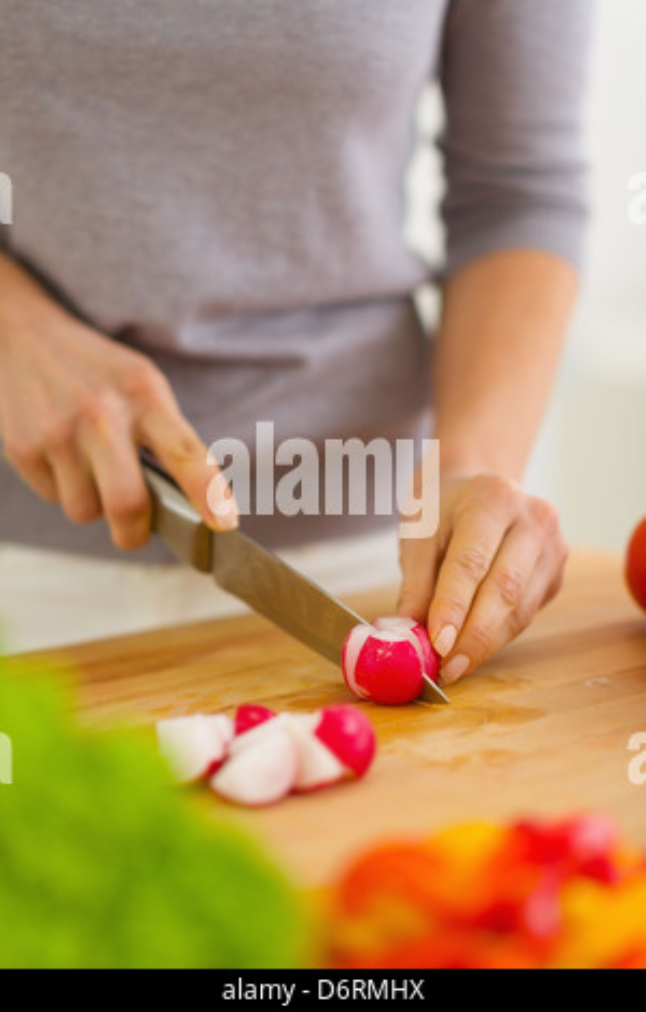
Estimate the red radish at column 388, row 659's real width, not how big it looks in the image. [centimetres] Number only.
3.9
